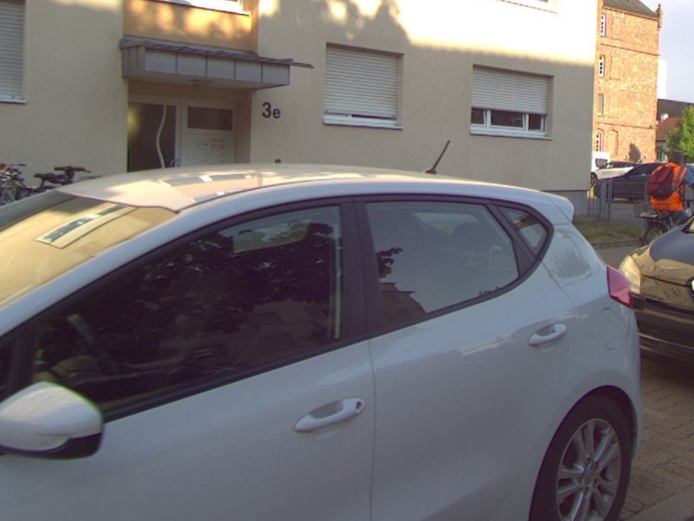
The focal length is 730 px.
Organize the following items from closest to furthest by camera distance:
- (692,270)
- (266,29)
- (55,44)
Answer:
(692,270) → (55,44) → (266,29)

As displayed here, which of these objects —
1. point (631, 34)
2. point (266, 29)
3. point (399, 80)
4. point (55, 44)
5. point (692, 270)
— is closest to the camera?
point (692, 270)

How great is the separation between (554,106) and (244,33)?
745 cm

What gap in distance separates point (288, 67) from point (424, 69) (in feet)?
11.5

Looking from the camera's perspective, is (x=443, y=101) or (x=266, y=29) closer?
(x=266, y=29)

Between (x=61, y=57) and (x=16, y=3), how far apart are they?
0.88 m

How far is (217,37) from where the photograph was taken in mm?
11843

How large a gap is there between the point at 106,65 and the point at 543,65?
9.29 metres

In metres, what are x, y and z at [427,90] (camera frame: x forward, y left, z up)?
(13.89, -1.58, 3.19)

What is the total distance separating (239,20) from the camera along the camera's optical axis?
39.4ft

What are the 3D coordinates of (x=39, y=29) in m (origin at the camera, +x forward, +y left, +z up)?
(10.20, 4.24, 3.09)

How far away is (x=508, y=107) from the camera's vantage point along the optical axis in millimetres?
15248

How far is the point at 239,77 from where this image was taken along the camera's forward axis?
1069cm

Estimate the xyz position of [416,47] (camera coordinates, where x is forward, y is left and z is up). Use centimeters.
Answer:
(1360, -132, 392)

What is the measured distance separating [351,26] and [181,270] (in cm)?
1031

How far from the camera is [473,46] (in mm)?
14353

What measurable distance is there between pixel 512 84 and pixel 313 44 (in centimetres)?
503

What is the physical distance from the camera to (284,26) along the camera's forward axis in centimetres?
1211

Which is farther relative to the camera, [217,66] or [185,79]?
[185,79]

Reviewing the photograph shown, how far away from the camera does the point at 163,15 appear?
1134 cm

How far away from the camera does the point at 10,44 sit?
10.1 meters

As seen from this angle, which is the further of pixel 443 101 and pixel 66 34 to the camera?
pixel 443 101

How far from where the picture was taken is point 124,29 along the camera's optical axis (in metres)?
11.1
